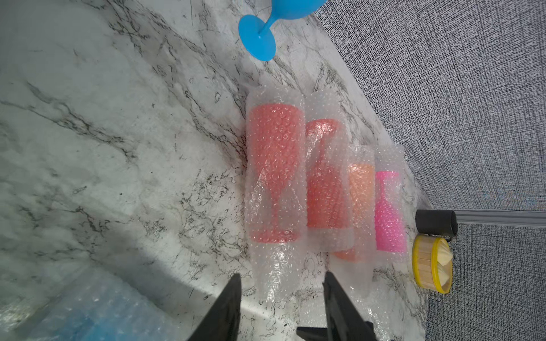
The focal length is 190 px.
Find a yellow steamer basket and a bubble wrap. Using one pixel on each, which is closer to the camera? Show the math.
Yellow steamer basket: at (425, 263), depth ≈ 58.3 cm
Bubble wrap: at (275, 207), depth ≈ 24.1 cm
Comparison: 24.1 < 58.3
Closer: bubble wrap
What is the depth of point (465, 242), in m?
0.735
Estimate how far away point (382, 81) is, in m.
0.541
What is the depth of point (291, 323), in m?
0.318
